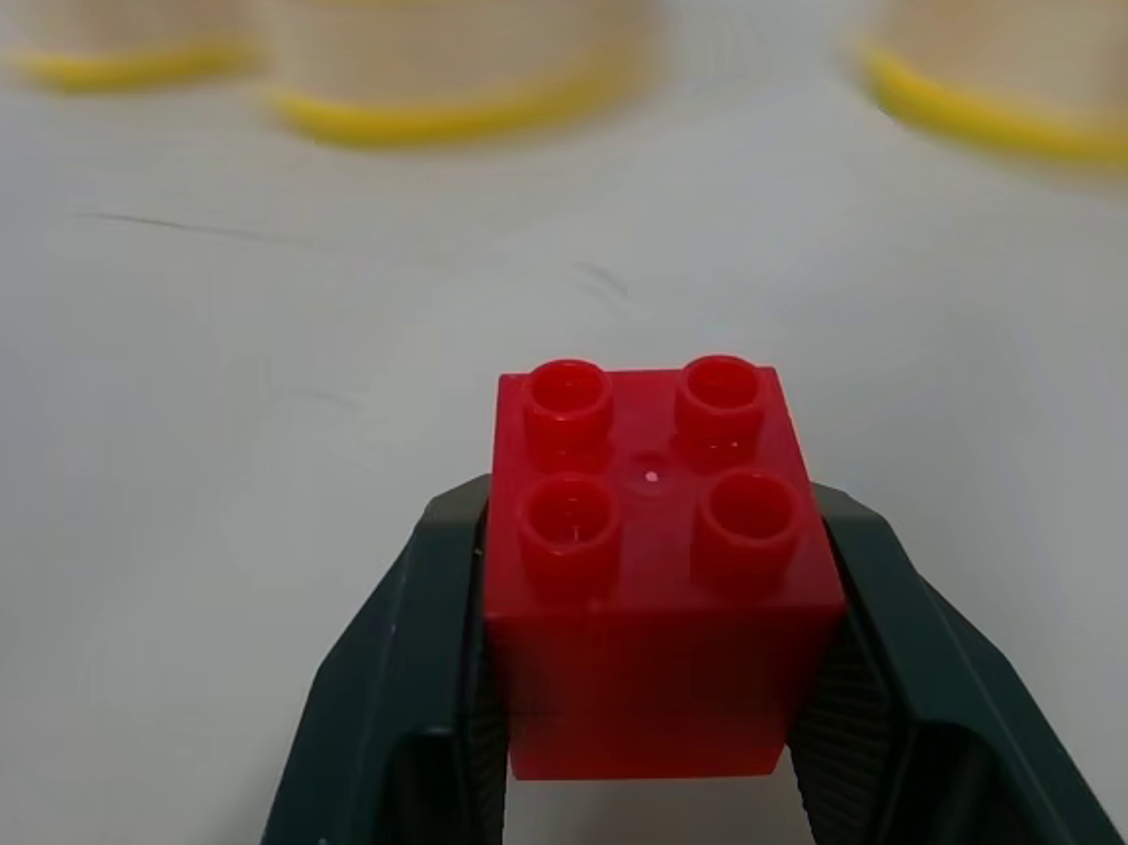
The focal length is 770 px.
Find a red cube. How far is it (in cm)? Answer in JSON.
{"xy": [663, 595], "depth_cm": 6.4}
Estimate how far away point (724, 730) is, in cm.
7.6
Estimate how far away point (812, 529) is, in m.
0.069
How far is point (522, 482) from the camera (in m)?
0.074
